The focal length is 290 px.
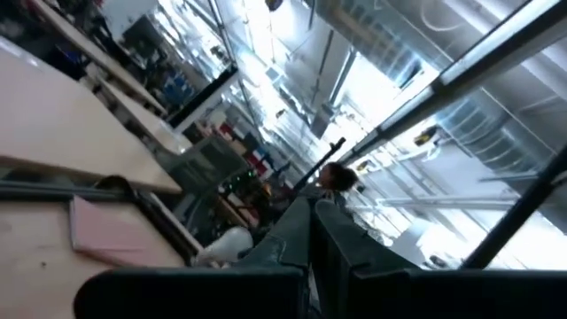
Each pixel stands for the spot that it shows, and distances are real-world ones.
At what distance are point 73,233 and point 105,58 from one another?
3144 mm

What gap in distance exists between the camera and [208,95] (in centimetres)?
311.8

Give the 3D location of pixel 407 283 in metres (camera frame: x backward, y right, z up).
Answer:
(-0.038, 0.016, -0.016)

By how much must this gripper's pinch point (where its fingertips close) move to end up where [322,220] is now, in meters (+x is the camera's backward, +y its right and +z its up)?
(0.026, 0.001, 0.002)

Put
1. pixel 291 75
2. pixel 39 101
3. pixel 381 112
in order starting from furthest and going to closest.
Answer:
pixel 291 75 > pixel 381 112 > pixel 39 101

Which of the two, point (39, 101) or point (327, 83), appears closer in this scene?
point (39, 101)

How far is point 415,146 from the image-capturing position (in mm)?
3841

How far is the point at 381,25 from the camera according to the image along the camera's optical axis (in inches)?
100.33

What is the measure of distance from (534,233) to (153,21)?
216.88 inches

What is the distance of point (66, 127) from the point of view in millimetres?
842

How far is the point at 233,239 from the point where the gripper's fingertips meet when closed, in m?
0.530

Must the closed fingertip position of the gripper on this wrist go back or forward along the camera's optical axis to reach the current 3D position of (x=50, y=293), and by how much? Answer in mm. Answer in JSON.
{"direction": "forward", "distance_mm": 233}

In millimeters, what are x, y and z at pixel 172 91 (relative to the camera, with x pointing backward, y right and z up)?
(-4283, -1696, 1056)

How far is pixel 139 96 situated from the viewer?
10.454ft

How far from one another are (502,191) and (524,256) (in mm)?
705

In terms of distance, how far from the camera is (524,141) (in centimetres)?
235.2

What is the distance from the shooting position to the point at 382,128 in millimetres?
3582

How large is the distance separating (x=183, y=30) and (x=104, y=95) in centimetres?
298.4

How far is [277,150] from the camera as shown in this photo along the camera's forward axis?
5071mm

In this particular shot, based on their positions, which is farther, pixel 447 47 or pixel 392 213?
pixel 392 213

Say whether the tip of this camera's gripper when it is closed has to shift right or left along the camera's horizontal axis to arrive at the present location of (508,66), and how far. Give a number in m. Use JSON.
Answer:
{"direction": "right", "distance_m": 1.412}

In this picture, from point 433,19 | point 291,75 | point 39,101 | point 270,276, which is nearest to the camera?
point 270,276

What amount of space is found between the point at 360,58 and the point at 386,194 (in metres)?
2.598

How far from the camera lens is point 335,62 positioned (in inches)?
154.55

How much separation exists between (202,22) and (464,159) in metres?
4.350

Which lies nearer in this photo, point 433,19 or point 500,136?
point 433,19

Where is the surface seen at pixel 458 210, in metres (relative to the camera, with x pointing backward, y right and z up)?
(-4.082, 2.478, -0.691)
